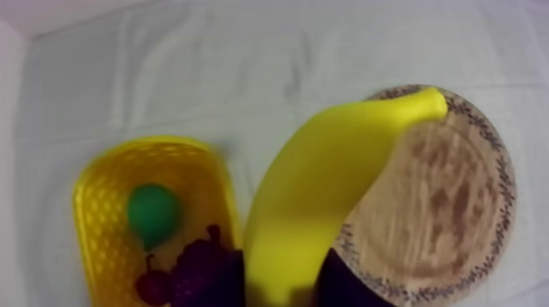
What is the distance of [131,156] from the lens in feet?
1.070

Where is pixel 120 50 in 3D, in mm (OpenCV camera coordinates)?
(-251, -175, 454)

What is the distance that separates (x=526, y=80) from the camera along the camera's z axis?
0.437 meters

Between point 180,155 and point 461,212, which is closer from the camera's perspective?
point 180,155

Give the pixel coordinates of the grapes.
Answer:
(204,264)

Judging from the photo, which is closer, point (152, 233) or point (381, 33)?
point (152, 233)

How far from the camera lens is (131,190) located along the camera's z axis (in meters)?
0.361

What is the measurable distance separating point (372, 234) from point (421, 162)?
0.129 metres

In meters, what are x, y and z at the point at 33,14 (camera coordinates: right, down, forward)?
(-0.449, -0.266, 0.417)

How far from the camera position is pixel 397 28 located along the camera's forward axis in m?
0.463

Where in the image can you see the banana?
[319, 188]

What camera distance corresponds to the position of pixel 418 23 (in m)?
0.465

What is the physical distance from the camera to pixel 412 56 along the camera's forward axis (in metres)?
0.455

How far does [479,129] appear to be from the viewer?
432mm

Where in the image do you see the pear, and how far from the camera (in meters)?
(152, 213), 0.355 meters

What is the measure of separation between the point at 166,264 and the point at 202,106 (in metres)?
0.226

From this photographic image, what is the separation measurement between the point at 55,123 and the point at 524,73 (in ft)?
2.764

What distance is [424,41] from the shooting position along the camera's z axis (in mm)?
460

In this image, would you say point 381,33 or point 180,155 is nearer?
point 180,155

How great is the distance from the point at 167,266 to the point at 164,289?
1.35 inches
